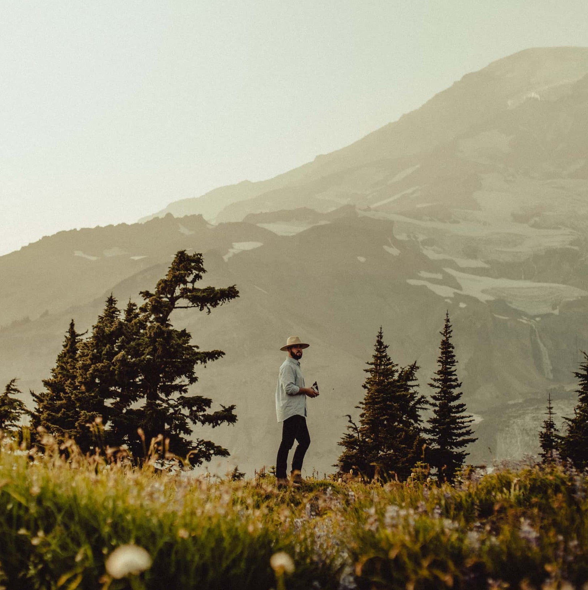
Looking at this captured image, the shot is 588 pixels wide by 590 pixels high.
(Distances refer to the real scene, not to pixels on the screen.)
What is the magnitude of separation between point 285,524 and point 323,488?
531 centimetres

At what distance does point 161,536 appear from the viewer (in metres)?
3.78

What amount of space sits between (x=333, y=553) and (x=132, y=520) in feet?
5.29

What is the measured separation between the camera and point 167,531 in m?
3.85

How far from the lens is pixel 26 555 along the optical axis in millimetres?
3664

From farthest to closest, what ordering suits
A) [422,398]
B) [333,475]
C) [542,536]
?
[422,398] > [333,475] > [542,536]

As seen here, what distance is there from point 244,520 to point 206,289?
61.9 feet

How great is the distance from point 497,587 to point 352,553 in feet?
3.96

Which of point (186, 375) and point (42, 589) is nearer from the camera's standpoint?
point (42, 589)

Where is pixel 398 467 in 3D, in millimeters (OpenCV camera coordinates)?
(6690, 11027, 37289)

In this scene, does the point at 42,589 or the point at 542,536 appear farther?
the point at 542,536

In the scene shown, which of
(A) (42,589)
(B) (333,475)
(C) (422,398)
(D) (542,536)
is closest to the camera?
(A) (42,589)

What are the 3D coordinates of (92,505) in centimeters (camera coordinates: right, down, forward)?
(-137, 143, 394)

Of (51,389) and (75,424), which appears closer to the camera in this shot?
(75,424)

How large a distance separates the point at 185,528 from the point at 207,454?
52.6 ft

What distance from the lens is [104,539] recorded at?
3.62 m

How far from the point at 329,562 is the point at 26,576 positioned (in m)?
2.06

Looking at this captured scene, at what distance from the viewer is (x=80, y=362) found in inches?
978

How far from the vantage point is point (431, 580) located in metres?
3.62

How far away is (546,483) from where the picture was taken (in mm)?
6207

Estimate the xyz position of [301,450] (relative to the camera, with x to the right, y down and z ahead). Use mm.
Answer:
(140, 2996, 11218)

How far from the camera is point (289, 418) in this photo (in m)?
11.1

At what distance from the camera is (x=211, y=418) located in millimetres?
22721
